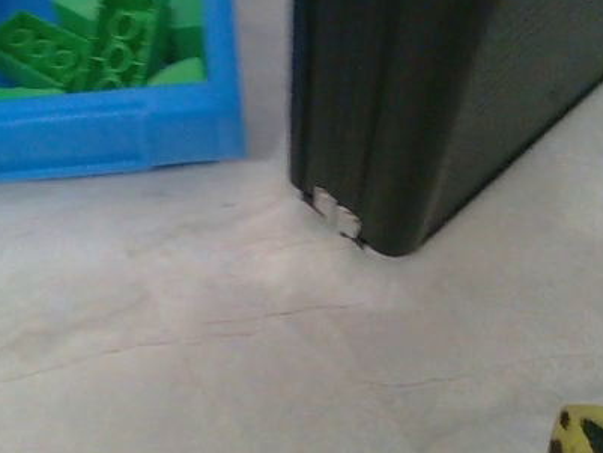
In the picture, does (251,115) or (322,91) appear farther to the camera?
(251,115)

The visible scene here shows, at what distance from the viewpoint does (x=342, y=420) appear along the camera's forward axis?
214mm

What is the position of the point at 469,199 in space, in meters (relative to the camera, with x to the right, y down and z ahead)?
(0.067, -0.011, 0.245)

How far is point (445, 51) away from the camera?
0.15 m

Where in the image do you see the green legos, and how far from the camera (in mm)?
[109, 36], 279 mm

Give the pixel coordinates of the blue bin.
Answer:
[45, 136]

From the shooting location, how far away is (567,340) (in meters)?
0.23

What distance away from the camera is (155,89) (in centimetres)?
22.6

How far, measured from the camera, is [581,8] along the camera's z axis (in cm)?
18.7

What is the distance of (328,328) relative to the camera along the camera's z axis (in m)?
0.23

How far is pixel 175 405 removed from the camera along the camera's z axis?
214 mm

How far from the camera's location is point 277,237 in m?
0.26

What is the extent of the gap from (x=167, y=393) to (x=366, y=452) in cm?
7.4

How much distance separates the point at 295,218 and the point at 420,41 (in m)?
0.12

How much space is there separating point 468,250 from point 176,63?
0.15m

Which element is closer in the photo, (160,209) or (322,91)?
(322,91)

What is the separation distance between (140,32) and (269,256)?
123 millimetres

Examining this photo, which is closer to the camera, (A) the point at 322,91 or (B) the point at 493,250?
(A) the point at 322,91

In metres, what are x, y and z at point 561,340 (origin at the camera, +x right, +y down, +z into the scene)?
(0.099, 0.044, 0.235)
